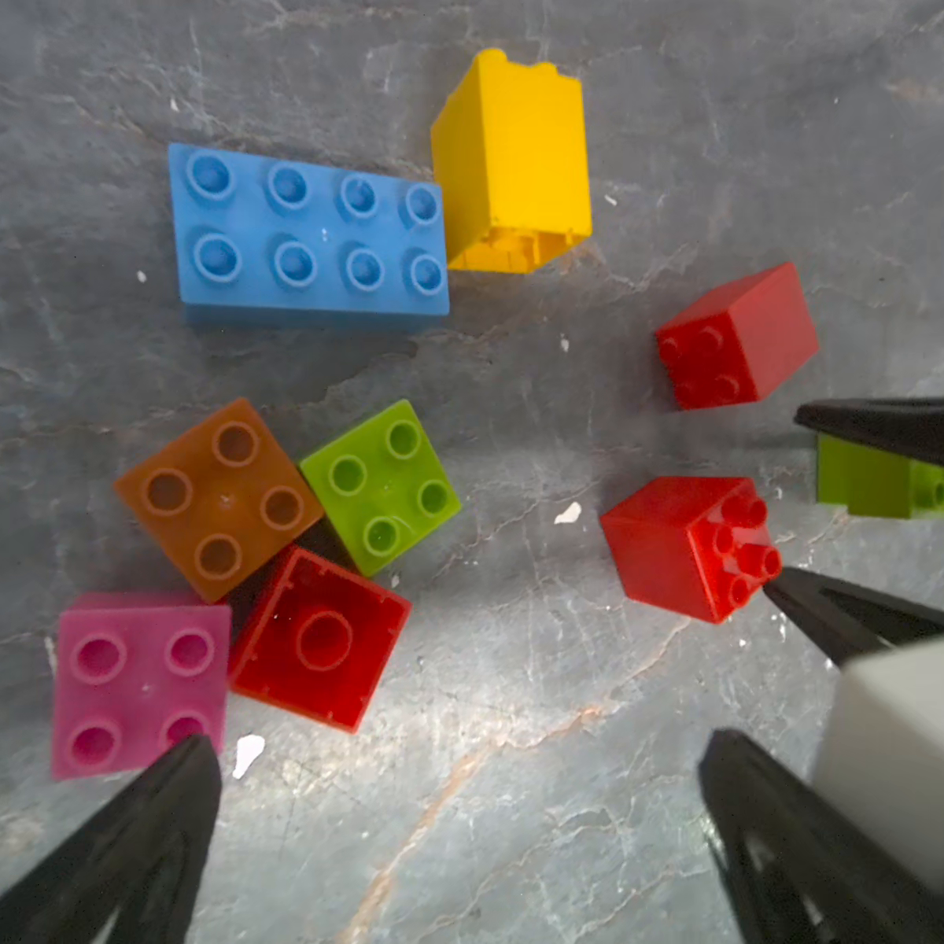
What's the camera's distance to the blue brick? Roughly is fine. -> 12 cm
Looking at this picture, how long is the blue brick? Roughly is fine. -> 6 cm
